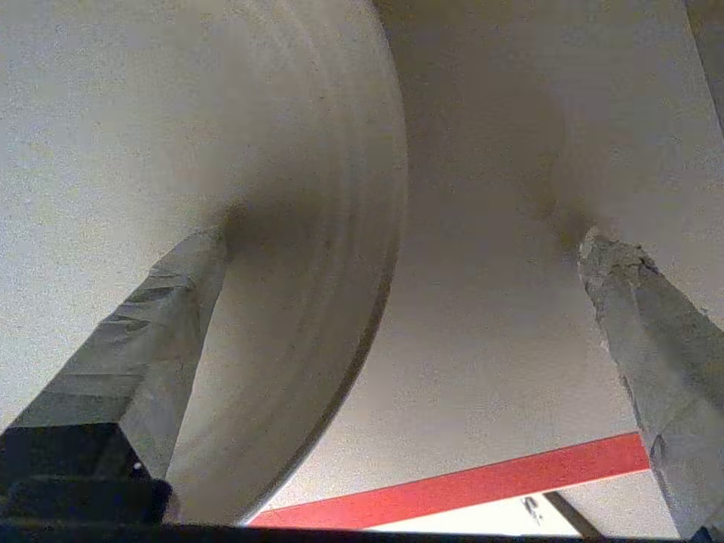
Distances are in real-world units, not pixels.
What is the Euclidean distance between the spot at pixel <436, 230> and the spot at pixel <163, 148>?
about 8.4 centimeters

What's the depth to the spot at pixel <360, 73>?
about 13.2 centimeters

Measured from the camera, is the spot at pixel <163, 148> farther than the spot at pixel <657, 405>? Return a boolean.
true

